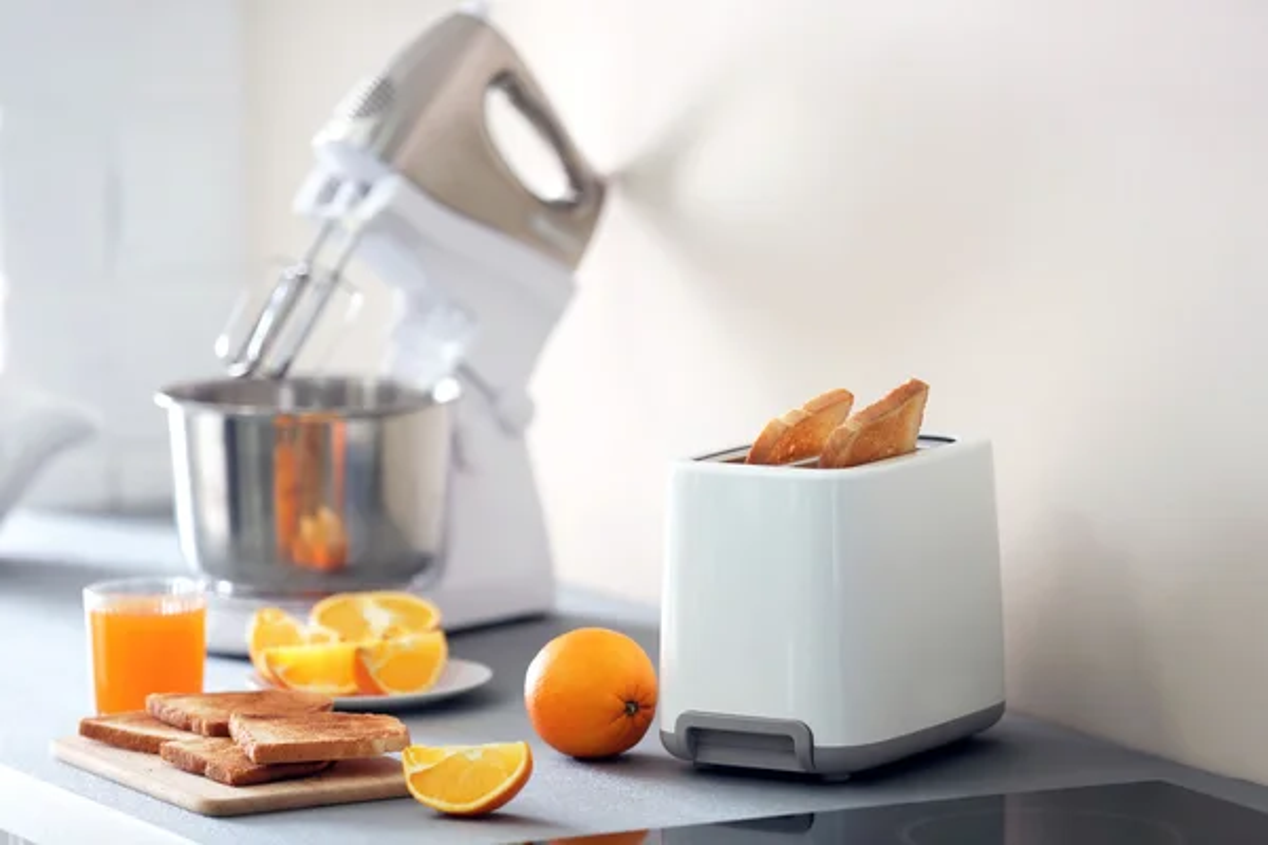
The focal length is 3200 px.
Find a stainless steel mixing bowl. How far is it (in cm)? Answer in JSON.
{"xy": [309, 482], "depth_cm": 215.4}
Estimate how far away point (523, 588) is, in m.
2.33
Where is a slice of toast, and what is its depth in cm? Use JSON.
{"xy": [231, 704], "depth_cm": 190.0}
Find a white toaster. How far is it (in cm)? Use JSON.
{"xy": [829, 609], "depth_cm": 179.4}
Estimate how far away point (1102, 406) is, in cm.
193.6
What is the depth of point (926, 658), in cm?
184.7
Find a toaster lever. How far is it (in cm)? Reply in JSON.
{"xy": [747, 742], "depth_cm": 182.2}
